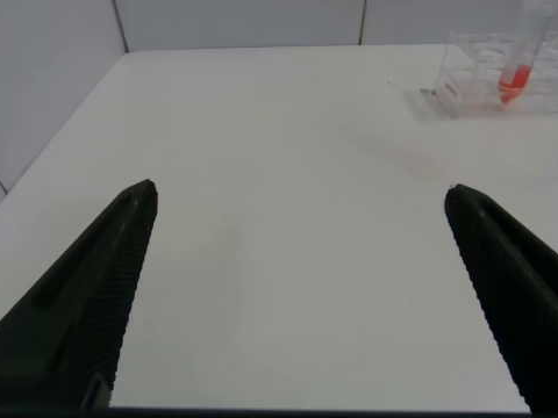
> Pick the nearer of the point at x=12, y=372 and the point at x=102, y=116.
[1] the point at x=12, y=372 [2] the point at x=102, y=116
1
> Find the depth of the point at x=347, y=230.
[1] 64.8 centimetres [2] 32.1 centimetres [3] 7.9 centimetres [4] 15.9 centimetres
2
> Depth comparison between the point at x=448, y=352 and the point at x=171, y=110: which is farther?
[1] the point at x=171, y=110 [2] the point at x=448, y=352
1
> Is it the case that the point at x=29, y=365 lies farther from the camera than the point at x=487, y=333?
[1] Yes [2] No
2
